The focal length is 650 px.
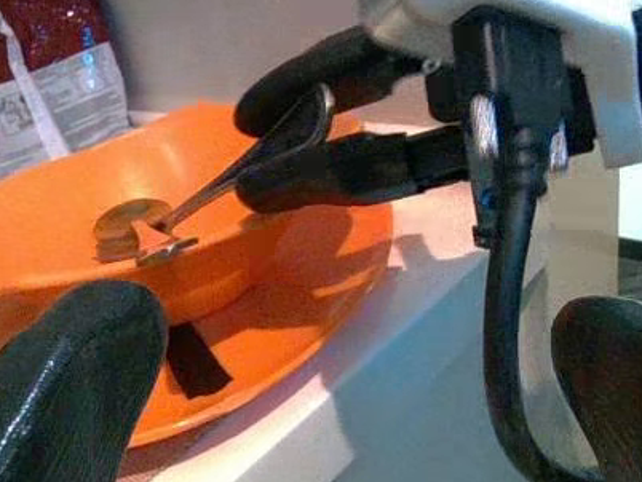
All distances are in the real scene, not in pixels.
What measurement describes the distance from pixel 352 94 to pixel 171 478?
13.5 cm

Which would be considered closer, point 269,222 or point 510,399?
point 510,399

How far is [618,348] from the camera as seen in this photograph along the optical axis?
0.086 meters

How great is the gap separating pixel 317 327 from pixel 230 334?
3.9 centimetres

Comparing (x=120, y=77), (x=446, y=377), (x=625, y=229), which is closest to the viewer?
(x=446, y=377)

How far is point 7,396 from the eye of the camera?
0.065m

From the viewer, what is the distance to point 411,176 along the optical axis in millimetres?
190

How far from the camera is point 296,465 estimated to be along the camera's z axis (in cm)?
22.4

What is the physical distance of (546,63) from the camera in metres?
0.119

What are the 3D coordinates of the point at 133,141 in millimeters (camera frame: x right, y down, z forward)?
(-107, -57, 368)

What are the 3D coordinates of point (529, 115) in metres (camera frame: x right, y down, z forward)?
(0.036, -0.022, 0.113)

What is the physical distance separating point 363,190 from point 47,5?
1.289ft

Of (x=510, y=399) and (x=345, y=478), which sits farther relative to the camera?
(x=345, y=478)

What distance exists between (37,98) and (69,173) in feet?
0.534

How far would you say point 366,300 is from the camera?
0.276 metres

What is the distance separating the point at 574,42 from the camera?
127 millimetres

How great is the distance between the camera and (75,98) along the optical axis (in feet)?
1.620
